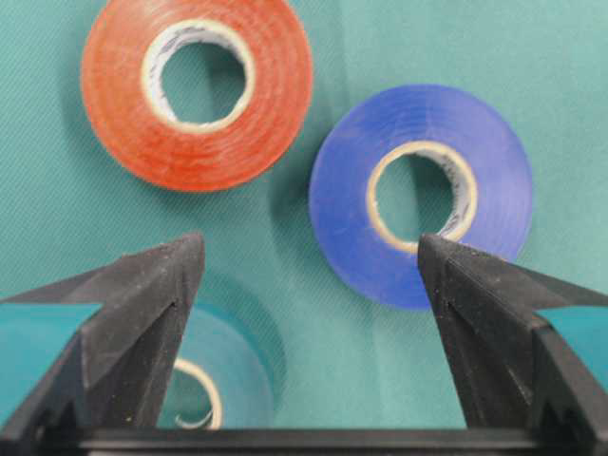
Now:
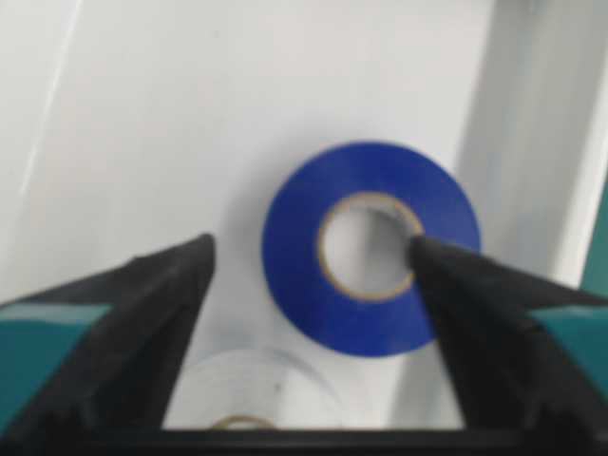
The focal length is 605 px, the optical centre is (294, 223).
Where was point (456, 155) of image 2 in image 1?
out of view
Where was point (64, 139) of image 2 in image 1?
out of view
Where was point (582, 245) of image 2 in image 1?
out of view
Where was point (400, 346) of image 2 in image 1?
out of view
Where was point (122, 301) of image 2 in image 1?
on the gripper
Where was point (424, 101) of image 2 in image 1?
out of view
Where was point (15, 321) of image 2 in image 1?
on the gripper
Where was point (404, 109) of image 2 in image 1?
out of view
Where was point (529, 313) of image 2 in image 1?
on the gripper
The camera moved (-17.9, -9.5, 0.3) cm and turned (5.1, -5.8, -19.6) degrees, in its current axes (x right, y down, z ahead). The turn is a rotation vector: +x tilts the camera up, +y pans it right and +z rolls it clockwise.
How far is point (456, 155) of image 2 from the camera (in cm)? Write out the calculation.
Same point in image 1: out of view, so can't triangulate
Depth ≈ 22.6 cm
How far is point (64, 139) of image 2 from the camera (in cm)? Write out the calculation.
Same point in image 1: out of view, so can't triangulate
Depth ≈ 23.4 cm
